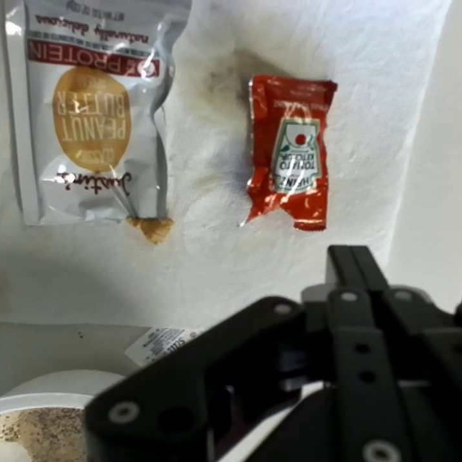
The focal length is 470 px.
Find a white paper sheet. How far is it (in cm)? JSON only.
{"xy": [219, 276], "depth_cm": 23.7}
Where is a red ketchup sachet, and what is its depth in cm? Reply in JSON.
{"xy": [289, 151], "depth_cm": 20.1}
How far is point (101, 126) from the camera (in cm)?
20.1
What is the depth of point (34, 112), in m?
0.189
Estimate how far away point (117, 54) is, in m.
0.183
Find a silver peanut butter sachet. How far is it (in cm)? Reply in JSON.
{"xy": [90, 122], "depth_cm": 19.8}
